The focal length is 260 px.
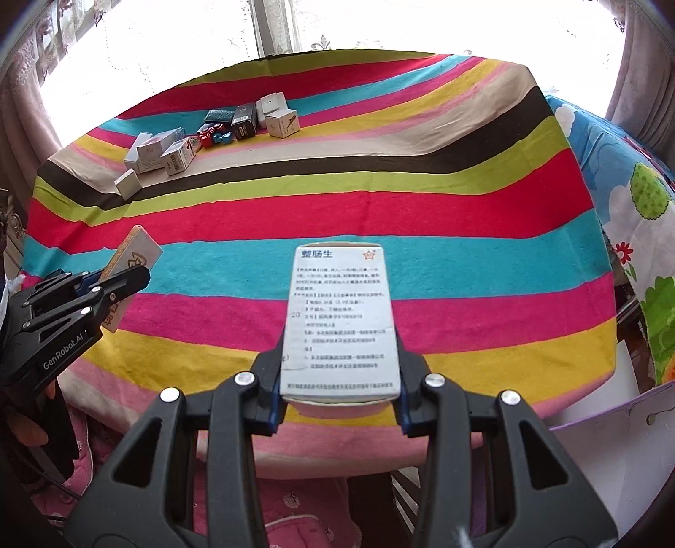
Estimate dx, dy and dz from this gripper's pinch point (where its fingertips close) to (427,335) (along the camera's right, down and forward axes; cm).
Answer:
(5.6, 1.2, 3.3)

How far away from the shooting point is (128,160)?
361mm

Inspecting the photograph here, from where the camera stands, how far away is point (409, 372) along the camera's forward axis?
0.271ft

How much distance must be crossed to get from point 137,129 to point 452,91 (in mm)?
678

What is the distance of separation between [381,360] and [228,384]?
5.1 cm

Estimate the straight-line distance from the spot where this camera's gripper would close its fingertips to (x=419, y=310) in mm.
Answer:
71

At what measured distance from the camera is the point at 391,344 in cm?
8.4

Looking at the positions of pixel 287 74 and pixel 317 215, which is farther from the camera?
pixel 287 74

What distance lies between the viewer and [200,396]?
7.0 centimetres

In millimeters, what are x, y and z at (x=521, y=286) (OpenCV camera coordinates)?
(149, 19, 177)

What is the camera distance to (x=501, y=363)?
0.466 feet

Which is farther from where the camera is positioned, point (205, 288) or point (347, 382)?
point (205, 288)

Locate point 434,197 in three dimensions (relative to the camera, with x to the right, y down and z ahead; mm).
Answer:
(98, -70, 256)

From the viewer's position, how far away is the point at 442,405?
64 mm

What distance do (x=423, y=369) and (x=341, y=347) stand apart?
31 millimetres

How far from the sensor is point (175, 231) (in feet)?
0.84

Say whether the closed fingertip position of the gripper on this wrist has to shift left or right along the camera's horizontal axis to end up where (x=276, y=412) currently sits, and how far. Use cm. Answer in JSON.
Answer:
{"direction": "left", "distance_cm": 2.1}

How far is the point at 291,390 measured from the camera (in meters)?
0.07

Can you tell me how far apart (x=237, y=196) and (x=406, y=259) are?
20.8cm

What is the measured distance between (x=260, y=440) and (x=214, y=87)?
24.63 inches

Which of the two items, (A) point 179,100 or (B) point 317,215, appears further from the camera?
(A) point 179,100

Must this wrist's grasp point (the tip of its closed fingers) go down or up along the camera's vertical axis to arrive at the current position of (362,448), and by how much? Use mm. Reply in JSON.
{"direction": "down", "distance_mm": 69}

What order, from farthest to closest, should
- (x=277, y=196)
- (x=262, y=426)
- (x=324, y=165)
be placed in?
(x=324, y=165)
(x=277, y=196)
(x=262, y=426)

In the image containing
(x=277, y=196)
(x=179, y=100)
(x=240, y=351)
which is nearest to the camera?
(x=240, y=351)

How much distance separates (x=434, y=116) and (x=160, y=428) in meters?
0.42

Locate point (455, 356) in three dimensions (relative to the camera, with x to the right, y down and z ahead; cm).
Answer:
(7.5, 6.1, 15.1)

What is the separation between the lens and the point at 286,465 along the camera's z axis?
0.382ft
